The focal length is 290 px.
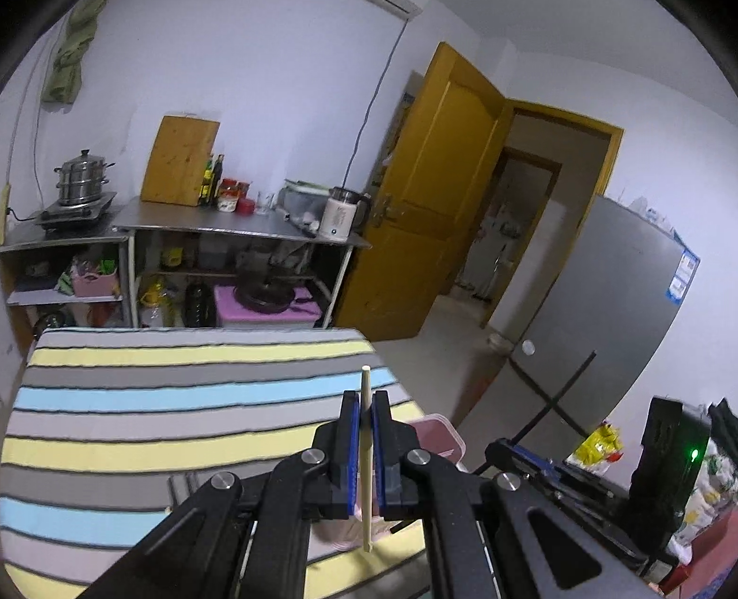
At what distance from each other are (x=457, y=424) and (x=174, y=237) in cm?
187.6

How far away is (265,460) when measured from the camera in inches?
13.48

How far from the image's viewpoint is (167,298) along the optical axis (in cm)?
129.7

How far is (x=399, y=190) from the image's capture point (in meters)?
1.495

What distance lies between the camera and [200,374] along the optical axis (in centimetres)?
43.1

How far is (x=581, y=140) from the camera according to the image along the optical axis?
2000 millimetres

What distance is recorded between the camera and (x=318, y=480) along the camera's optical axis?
7.1cm

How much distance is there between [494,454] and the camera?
0.172m

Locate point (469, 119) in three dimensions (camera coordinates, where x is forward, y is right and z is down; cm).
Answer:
(143.6, 59.7, -109.4)

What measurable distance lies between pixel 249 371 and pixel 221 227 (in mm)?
794

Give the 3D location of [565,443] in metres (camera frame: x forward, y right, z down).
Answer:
(0.838, 0.774, 0.539)

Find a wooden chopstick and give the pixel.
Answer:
(366,418)

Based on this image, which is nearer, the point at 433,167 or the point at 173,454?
the point at 173,454

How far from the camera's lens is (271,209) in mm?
1510

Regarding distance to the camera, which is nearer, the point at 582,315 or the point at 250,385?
the point at 250,385

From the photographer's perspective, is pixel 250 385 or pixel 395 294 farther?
pixel 395 294

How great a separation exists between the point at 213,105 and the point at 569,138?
3.067m

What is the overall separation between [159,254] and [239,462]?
1.287m
